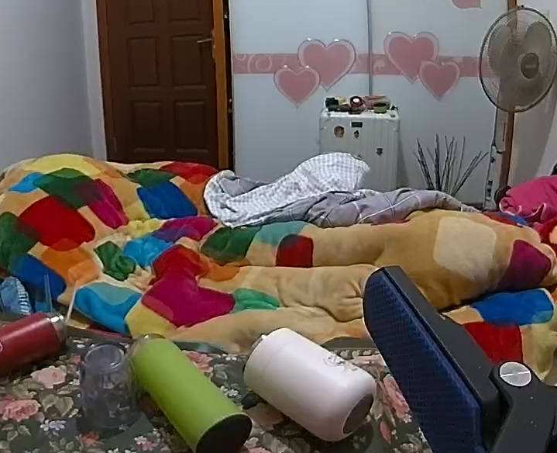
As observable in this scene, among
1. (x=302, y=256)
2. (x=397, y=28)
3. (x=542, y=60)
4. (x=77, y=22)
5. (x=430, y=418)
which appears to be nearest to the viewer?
(x=430, y=418)

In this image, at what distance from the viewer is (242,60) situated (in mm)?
2251

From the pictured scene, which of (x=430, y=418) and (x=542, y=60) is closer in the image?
(x=430, y=418)

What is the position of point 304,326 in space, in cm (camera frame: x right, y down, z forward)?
(4.9, 17.4, 83.3)

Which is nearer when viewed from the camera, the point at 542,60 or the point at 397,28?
the point at 542,60

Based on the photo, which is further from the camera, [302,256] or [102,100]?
[102,100]

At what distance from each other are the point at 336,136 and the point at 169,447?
1.712 meters

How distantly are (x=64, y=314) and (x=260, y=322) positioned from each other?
36.7 cm

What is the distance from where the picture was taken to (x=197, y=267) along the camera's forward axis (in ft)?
3.109

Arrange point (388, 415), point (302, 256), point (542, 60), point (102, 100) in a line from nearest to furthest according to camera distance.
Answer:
point (388, 415)
point (302, 256)
point (542, 60)
point (102, 100)

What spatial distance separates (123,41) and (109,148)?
2.431 feet

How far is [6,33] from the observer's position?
1.898 m

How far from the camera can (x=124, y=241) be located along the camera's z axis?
109.6cm

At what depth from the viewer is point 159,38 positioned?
9.104 feet

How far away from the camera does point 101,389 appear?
18.24 inches

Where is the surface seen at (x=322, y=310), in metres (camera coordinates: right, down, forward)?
(0.085, 0.156, 0.882)

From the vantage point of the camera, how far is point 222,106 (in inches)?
90.71

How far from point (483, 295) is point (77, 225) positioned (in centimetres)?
85.9

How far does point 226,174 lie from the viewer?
137.5cm

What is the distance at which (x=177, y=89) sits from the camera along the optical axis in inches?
114.20

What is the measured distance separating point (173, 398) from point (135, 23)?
9.229 ft

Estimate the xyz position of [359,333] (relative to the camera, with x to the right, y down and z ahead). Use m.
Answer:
(0.138, 0.177, 0.776)

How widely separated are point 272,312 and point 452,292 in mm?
333
